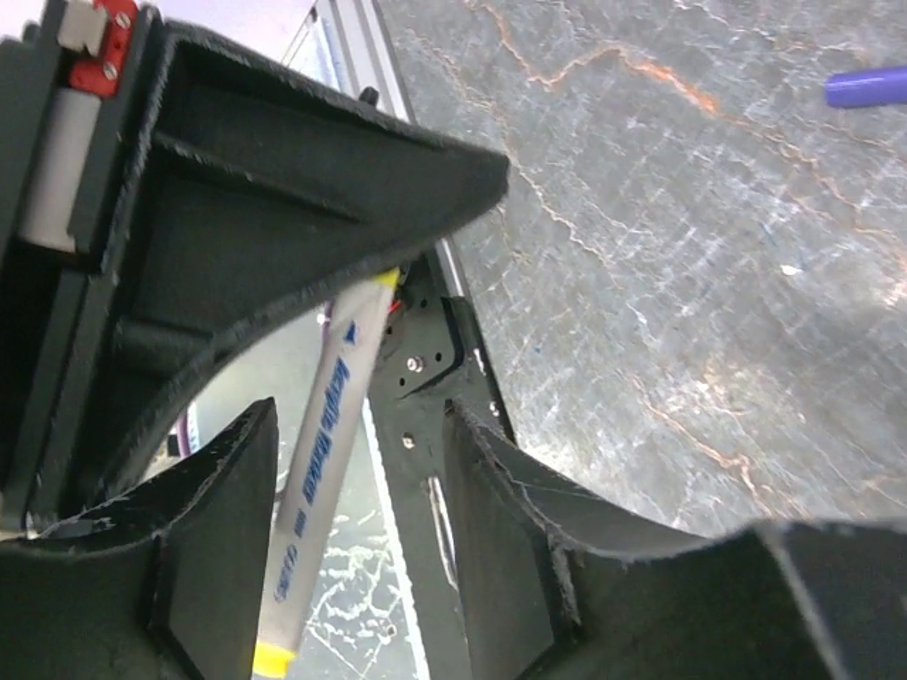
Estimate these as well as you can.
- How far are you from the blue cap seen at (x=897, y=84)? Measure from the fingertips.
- 22.6 cm.
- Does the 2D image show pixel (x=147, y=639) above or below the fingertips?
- Below.
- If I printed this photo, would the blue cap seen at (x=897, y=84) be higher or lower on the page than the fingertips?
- Higher.
